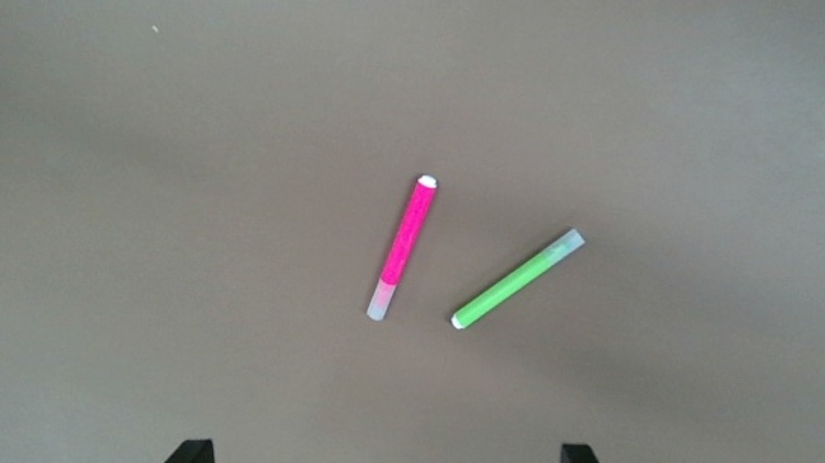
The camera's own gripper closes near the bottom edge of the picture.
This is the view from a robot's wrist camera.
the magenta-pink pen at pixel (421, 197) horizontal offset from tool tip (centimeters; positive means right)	0.4
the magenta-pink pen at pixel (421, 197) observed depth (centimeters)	46.8
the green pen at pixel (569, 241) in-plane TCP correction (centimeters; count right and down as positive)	[12.6, -2.5]
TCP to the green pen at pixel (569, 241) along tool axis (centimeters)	32.5
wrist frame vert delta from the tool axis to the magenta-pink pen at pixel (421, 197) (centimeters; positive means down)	-6.1
